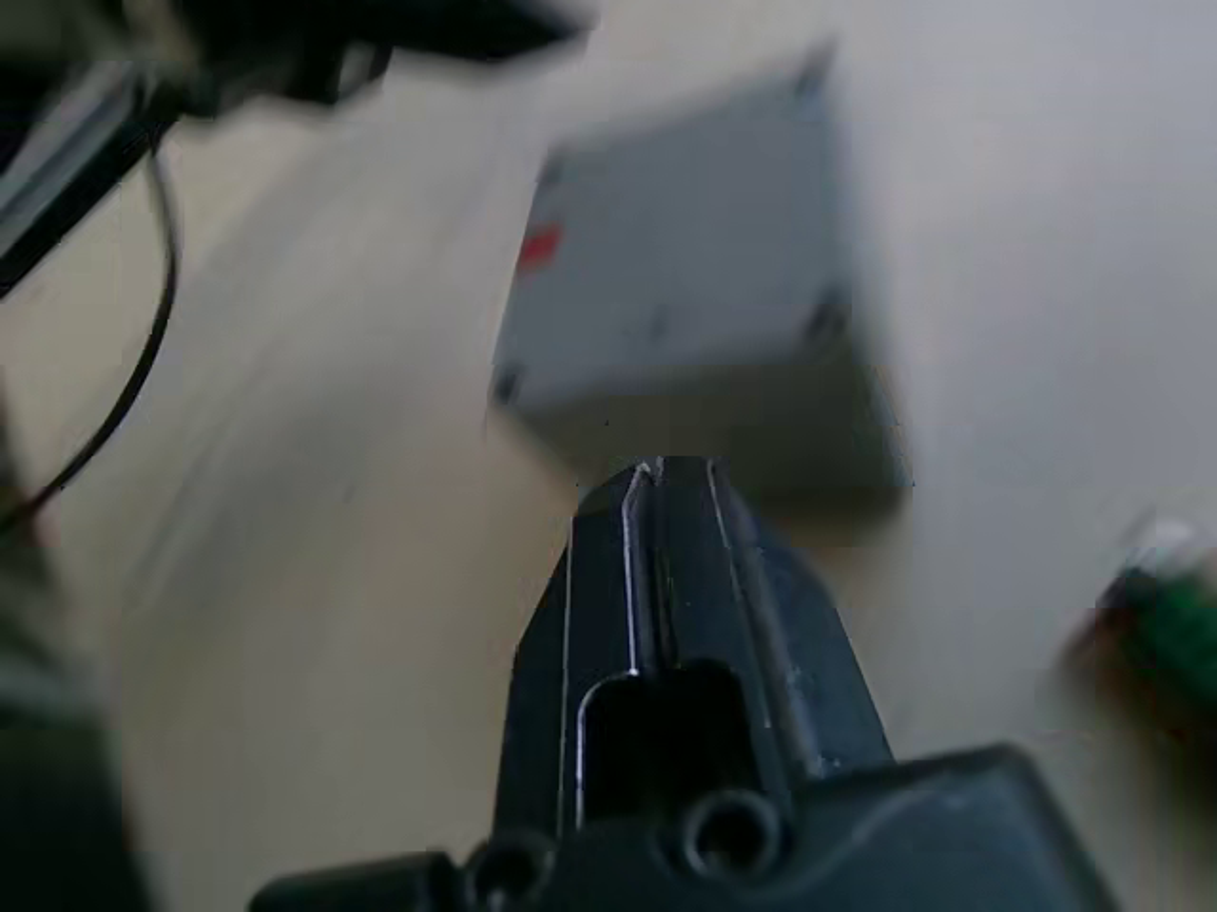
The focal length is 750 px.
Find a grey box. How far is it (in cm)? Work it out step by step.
Position in the image: (691, 318)
Edge pixels: (496, 352), (856, 273)
Size in pixels = sqrt((856 - 496)**2 + (352 - 273)**2) = 369 px
Physical size ~ 7.0 cm
Depth = focal length * physical size / size in pixels = 750 * 7.0 / 369 = 14.2 cm
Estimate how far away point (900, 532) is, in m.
0.153
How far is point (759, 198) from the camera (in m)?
0.146
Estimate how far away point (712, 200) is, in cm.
15.1
